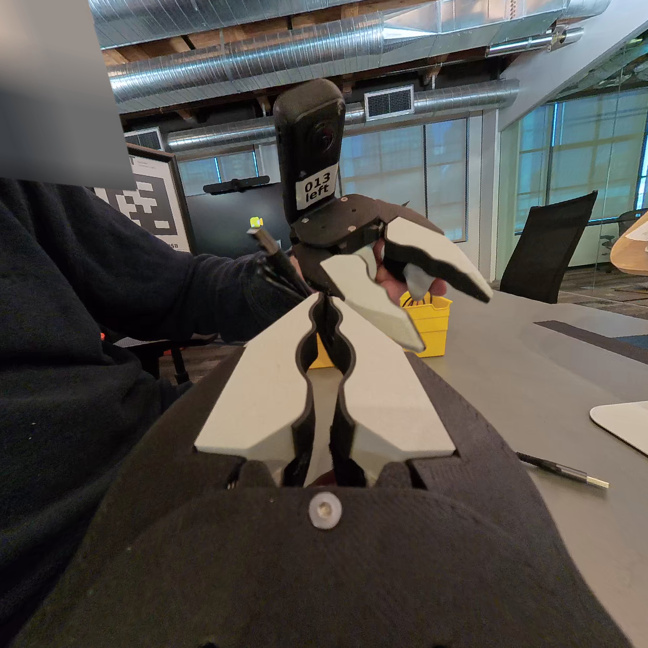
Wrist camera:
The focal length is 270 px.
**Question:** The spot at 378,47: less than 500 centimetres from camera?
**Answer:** Yes

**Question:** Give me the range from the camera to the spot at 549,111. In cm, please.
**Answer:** Its depth is about 440.0 centimetres.

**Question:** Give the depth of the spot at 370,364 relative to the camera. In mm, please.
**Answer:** I'd say 89 millimetres.

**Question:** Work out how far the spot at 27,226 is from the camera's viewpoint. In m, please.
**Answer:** Maybe 0.247 metres.

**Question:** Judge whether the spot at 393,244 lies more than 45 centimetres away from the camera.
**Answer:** No

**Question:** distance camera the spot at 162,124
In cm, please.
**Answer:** The camera is 424.6 centimetres from the spot at 162,124.

